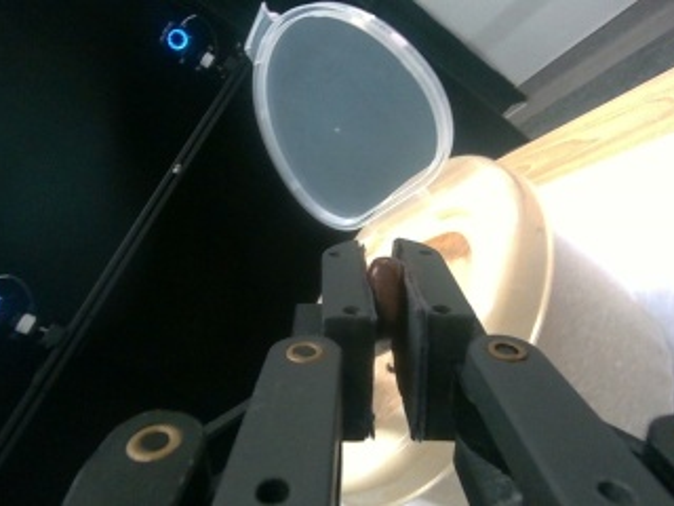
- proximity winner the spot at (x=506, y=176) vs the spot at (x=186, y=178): The spot at (x=506, y=176)
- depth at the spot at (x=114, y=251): 1.166 meters
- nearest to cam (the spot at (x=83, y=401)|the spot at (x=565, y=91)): The spot at (x=83, y=401)
